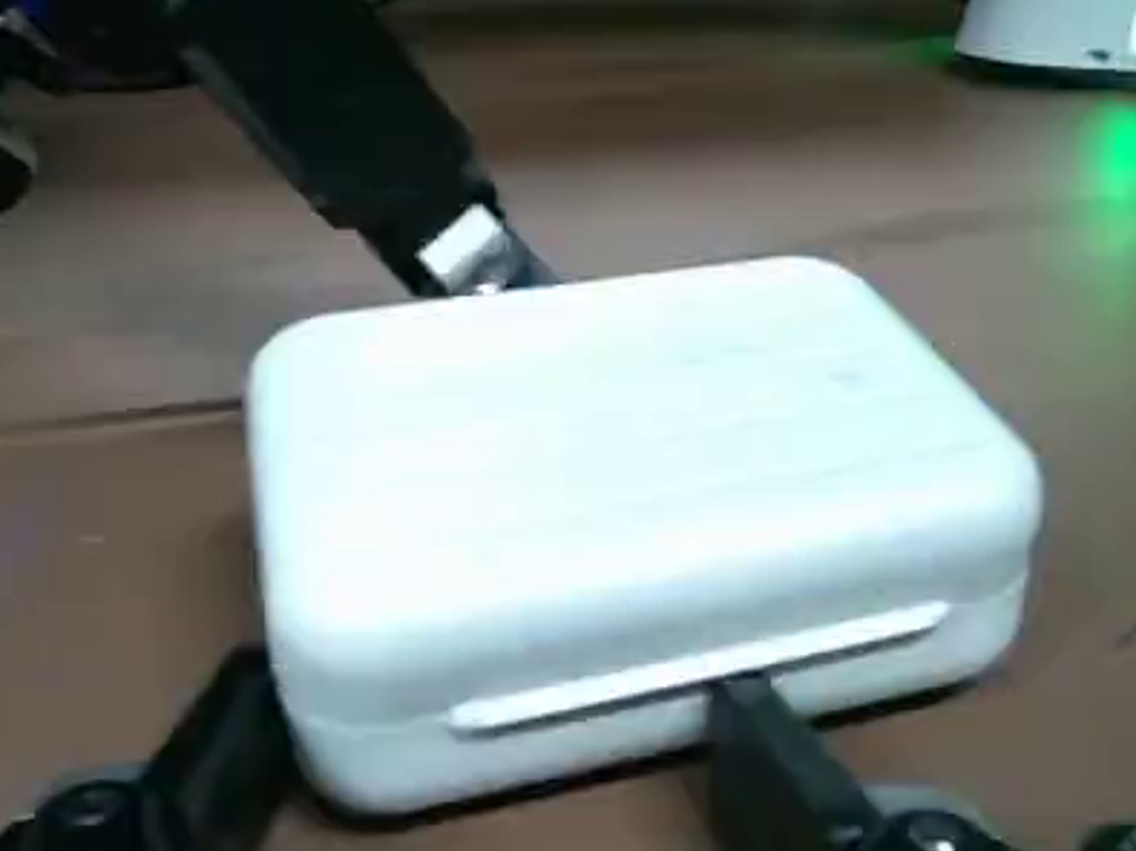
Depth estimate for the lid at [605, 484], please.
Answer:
15.0 cm
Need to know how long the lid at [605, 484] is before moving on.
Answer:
10.6 cm
